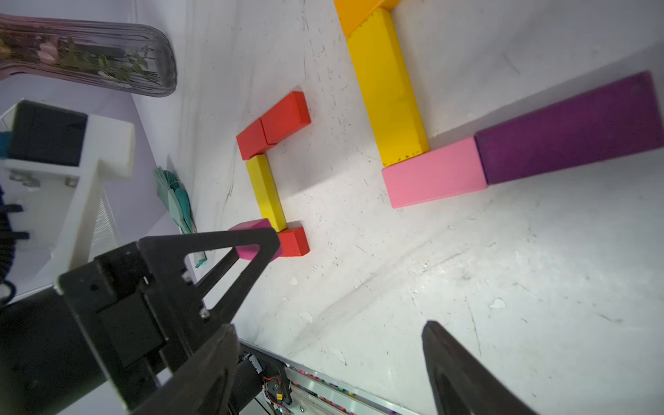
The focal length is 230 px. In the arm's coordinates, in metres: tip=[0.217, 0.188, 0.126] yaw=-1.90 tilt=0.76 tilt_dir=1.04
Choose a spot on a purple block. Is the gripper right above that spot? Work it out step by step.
Purple block: pixel (547, 139)
Where the gripper would land: (432, 239)
Error right in the image ≈ 0.048 m
Error up in the image ≈ 0.070 m
Image right, in the arm's axes = (cos(yaw), sin(yaw)) = (cos(-1.90), sin(-1.90)) = (-0.323, -0.946)
Image up, in the arm's axes = (-sin(yaw), cos(yaw)) = (0.946, -0.323)
Move = error right × image right + error up × image up = 0.048 × (-0.323, -0.946) + 0.070 × (0.946, -0.323) = (0.051, -0.068) m
Target = tip + move = (0.217, 0.188) + (0.051, -0.068) = (0.268, 0.120) m
Distance to move = √(0.051² + (-0.068)²) = 0.085 m
Lined up (within 0.02 m)? 0.085 ≥ 0.02, so no
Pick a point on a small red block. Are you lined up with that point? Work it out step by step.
Small red block: pixel (252, 143)
Where the gripper would land: (432, 239)
Error right in the image ≈ -0.206 m
Error up in the image ≈ 0.053 m
Image right, in the arm's axes = (cos(yaw), sin(yaw)) = (cos(-1.90), sin(-1.90)) = (-0.323, -0.946)
Image up, in the arm's axes = (-sin(yaw), cos(yaw)) = (0.946, -0.323)
Move = error right × image right + error up × image up = -0.206 × (-0.323, -0.946) + 0.053 × (0.946, -0.323) = (0.117, 0.178) m
Target = tip + move = (0.217, 0.188) + (0.117, 0.178) = (0.334, 0.366) m
Distance to move = √(0.117² + 0.178²) = 0.213 m
Lined up (within 0.02 m)? 0.213 ≥ 0.02, so no
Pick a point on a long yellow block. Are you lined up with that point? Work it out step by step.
Long yellow block: pixel (374, 48)
Where the gripper would land: (432, 239)
Error right in the image ≈ -0.047 m
Error up in the image ≈ 0.119 m
Image right, in the arm's axes = (cos(yaw), sin(yaw)) = (cos(-1.90), sin(-1.90)) = (-0.323, -0.946)
Image up, in the arm's axes = (-sin(yaw), cos(yaw)) = (0.946, -0.323)
Move = error right × image right + error up × image up = -0.047 × (-0.323, -0.946) + 0.119 × (0.946, -0.323) = (0.128, 0.006) m
Target = tip + move = (0.217, 0.188) + (0.128, 0.006) = (0.345, 0.194) m
Distance to move = √(0.128² + 0.006²) = 0.128 m
Lined up (within 0.02 m)? 0.128 ≥ 0.02, so no
